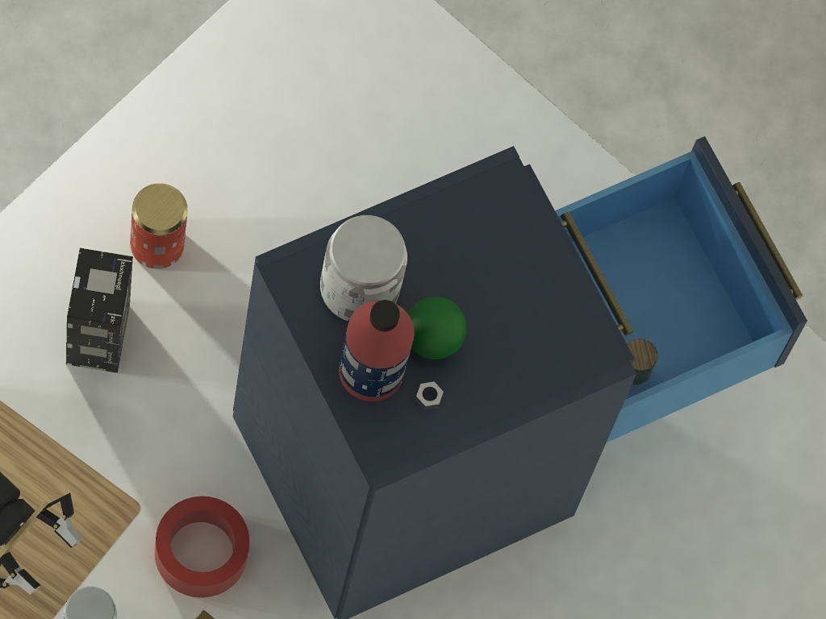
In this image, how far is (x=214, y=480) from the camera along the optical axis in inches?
178.69

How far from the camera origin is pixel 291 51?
4.744 meters

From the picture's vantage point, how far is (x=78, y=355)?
453.7 centimetres

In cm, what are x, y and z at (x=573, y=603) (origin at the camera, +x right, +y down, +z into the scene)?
(19.0, 35.0, 452.7)

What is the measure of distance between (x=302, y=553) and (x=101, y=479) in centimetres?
25.5

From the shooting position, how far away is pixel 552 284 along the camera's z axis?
4.116m

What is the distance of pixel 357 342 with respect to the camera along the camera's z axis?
393.2cm

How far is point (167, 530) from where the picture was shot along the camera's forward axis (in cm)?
446.2

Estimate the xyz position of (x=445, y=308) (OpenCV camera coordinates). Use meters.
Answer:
(0.035, -0.001, 4.026)

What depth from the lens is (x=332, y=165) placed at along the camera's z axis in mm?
4695

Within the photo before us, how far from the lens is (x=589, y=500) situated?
457.4 cm

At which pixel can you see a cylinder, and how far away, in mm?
(643, 359), 4392 mm

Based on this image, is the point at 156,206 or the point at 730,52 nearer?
the point at 156,206

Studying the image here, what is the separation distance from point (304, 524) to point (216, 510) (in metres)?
0.116

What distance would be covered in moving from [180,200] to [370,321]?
68.1cm

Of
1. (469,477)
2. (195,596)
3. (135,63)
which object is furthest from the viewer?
(135,63)

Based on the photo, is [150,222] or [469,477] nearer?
[469,477]

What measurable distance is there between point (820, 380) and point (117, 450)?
2.831 feet
